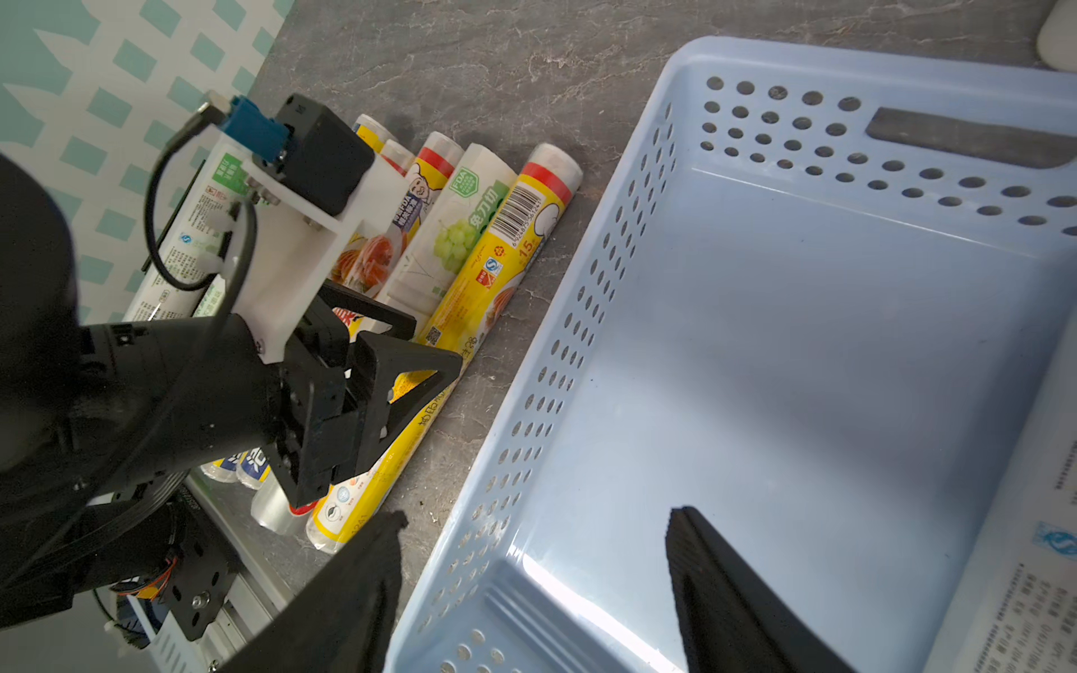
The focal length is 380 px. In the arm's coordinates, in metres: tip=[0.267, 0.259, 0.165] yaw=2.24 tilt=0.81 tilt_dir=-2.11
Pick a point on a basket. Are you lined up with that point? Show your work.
Basket: pixel (787, 358)
Where the gripper would land if lowered straight down: (619, 485)
Error right in the picture ≈ 0.100 m
Error up in the picture ≈ 0.068 m
Picture right, in the arm's axes = (cos(yaw), sin(yaw)) = (cos(2.24), sin(2.24)) = (-0.620, 0.784)
Picture up, in the arm's axes = (-sin(yaw), cos(yaw)) = (-0.784, -0.620)
Move = error right × picture right + error up × picture up = 0.100 × (-0.620, 0.784) + 0.068 × (-0.784, -0.620) = (-0.115, 0.036) m
Goal = tip + move = (0.267, 0.259) + (-0.115, 0.036) = (0.152, 0.295) m
Length of the move = √((-0.115)² + 0.036²) = 0.121 m
Lined up (within 0.02 m)? 0.121 ≥ 0.02, so no
